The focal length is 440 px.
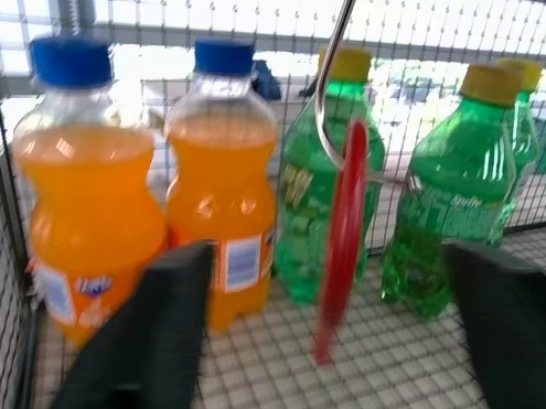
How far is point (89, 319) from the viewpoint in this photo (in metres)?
0.210

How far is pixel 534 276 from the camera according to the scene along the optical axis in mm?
75

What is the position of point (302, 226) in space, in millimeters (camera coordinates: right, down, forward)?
(18, 13, 260)

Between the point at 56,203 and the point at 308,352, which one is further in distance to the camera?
the point at 308,352

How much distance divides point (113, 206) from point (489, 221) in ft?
0.675

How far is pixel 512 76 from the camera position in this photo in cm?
23.7

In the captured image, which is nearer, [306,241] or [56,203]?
[56,203]

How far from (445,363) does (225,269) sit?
0.144 meters

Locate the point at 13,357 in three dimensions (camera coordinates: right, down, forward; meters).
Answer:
(-0.133, 0.079, 0.223)

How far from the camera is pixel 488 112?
242mm

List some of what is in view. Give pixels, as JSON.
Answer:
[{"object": "red bottle opener", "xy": [340, 232]}]

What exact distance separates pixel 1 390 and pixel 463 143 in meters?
0.269

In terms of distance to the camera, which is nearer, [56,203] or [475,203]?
[56,203]

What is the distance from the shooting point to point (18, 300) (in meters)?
0.257

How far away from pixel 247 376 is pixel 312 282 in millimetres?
76

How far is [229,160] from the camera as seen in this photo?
21.6cm

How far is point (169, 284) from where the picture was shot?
76mm

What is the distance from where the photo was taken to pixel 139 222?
0.653 feet
